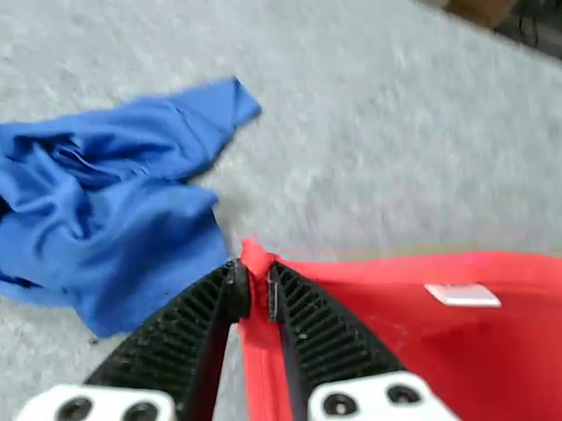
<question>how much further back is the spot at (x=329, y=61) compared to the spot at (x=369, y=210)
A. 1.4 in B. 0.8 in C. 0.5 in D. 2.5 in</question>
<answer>D</answer>
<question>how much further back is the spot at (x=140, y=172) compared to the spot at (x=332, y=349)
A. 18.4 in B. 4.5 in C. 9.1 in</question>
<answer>C</answer>
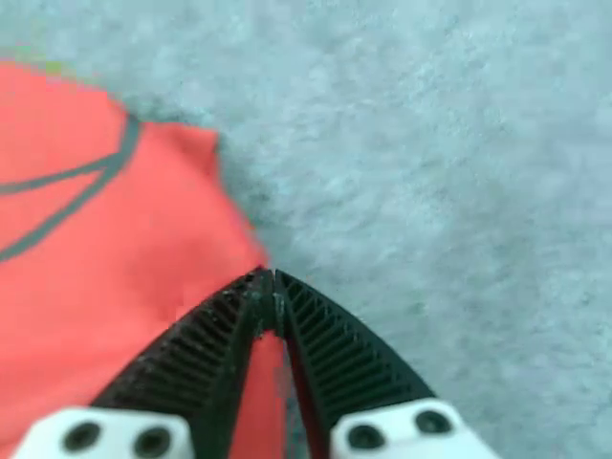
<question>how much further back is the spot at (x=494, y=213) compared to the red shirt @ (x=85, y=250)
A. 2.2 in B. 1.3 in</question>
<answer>B</answer>
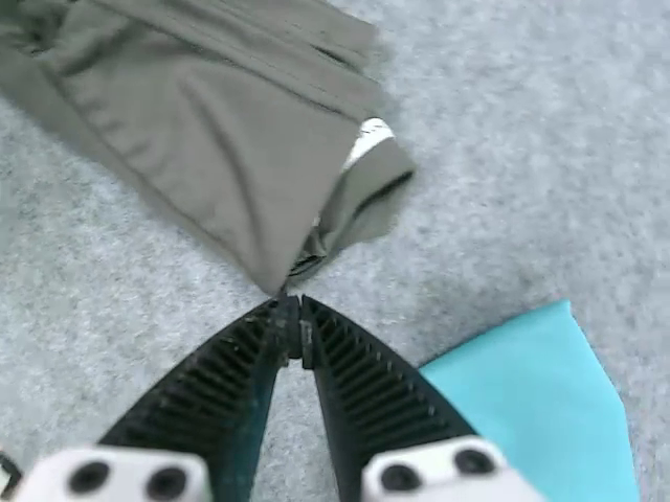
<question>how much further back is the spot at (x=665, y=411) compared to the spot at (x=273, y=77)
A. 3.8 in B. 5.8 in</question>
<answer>A</answer>
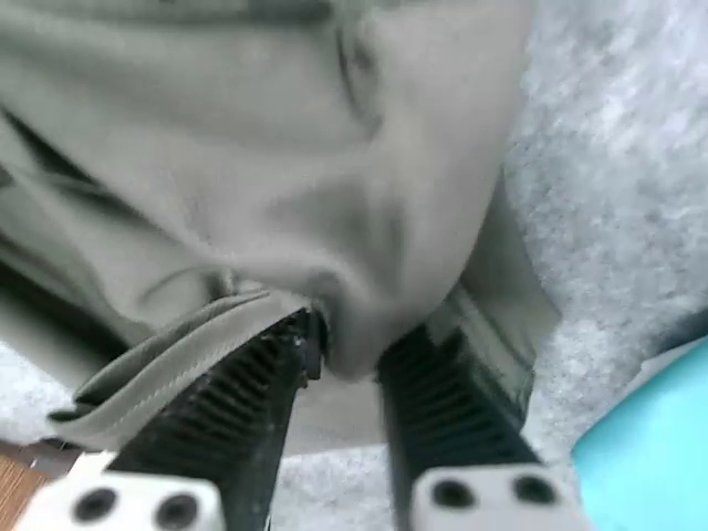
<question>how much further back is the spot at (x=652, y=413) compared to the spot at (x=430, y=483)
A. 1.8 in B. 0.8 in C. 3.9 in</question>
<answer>A</answer>
